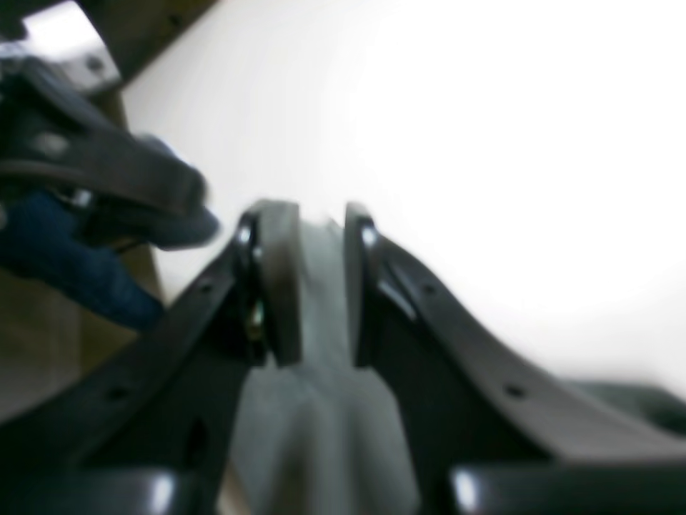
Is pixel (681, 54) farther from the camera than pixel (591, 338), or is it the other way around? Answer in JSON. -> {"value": "pixel (681, 54)"}
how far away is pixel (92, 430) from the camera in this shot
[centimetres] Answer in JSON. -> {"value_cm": 4.8}
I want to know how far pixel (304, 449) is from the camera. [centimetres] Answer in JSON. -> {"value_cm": 22.7}
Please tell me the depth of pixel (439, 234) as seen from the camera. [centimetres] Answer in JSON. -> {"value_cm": 23.9}
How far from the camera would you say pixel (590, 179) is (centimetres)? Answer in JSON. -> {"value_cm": 21.6}
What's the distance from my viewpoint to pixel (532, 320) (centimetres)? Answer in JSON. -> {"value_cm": 20.0}
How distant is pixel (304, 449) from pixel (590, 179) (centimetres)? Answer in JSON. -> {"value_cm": 21.8}
